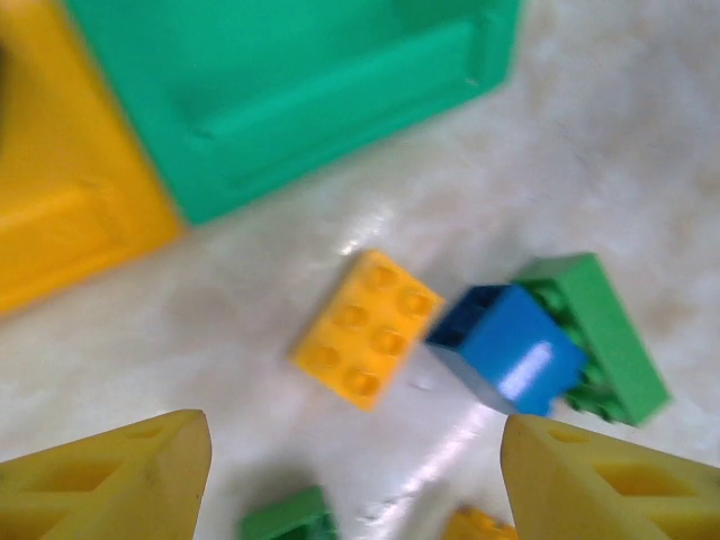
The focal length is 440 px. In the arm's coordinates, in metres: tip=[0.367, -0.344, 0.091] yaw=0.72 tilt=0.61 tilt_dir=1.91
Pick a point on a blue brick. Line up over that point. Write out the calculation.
Blue brick: pixel (512, 348)
Going straight down, the gripper lands at: (306, 386)
Error right in the picture ≈ 0.064 m
Error up in the picture ≈ 0.015 m
Picture right, in the arm's axes = (cos(yaw), sin(yaw)) = (cos(0.72), sin(0.72)) = (0.752, 0.659)
Picture up, in the arm's axes = (-sin(yaw), cos(yaw)) = (-0.659, 0.752)
Move = error right · picture right + error up · picture up = 0.064 · (0.752, 0.659) + 0.015 · (-0.659, 0.752) = (0.038, 0.053) m
Target = tip + move = (0.367, -0.344) + (0.038, 0.053) = (0.405, -0.291) m
Distance to move = √(0.038² + 0.053²) = 0.065 m
Lined up before moving (within 0.02 m)? 0.065 ≥ 0.02, so no
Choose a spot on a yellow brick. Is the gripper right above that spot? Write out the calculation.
Yellow brick: pixel (366, 327)
Going straight down, the gripper lands at: (306, 386)
Error right in the picture ≈ 0.016 m
Error up in the picture ≈ 0.022 m
Picture right, in the arm's axes = (cos(yaw), sin(yaw)) = (cos(0.72), sin(0.72)) = (0.752, 0.659)
Picture up, in the arm's axes = (-sin(yaw), cos(yaw)) = (-0.659, 0.752)
Move = error right · picture right + error up · picture up = 0.016 · (0.752, 0.659) + 0.022 · (-0.659, 0.752) = (-0.002, 0.027) m
Target = tip + move = (0.367, -0.344) + (-0.002, 0.027) = (0.365, -0.317) m
Distance to move = √((-0.002)² + 0.027²) = 0.027 m
Lined up (within 0.02 m)? 0.027 ≥ 0.02, so no
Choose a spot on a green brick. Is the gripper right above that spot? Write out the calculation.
Green brick: pixel (602, 336)
Going straight down, the gripper lands at: (306, 386)
Error right in the picture ≈ 0.100 m
Error up in the picture ≈ 0.019 m
Picture right, in the arm's axes = (cos(yaw), sin(yaw)) = (cos(0.72), sin(0.72)) = (0.752, 0.659)
Picture up, in the arm's axes = (-sin(yaw), cos(yaw)) = (-0.659, 0.752)
Move = error right · picture right + error up · picture up = 0.100 · (0.752, 0.659) + 0.019 · (-0.659, 0.752) = (0.063, 0.080) m
Target = tip + move = (0.367, -0.344) + (0.063, 0.080) = (0.430, -0.264) m
Distance to move = √(0.063² + 0.080²) = 0.102 m
Lined up (within 0.02 m)? 0.102 ≥ 0.02, so no
